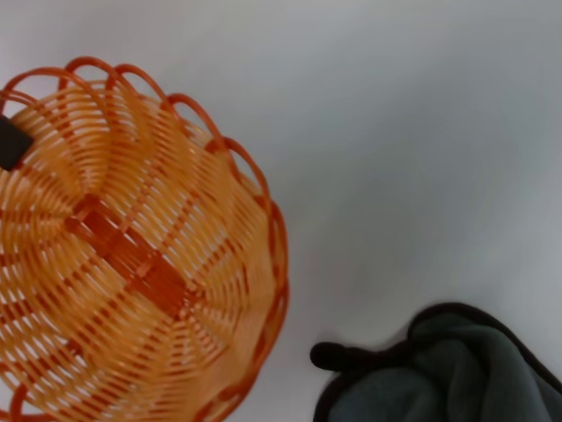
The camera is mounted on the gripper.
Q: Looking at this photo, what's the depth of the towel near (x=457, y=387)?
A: ~0.287 m.
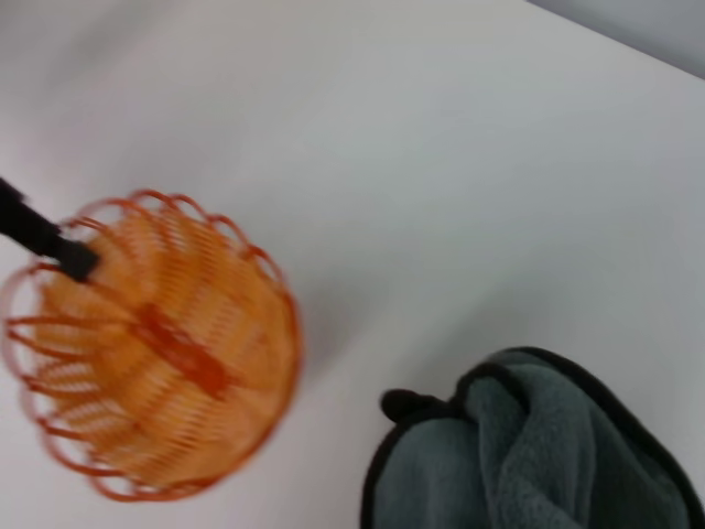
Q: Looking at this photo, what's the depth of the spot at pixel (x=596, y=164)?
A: ~0.382 m.
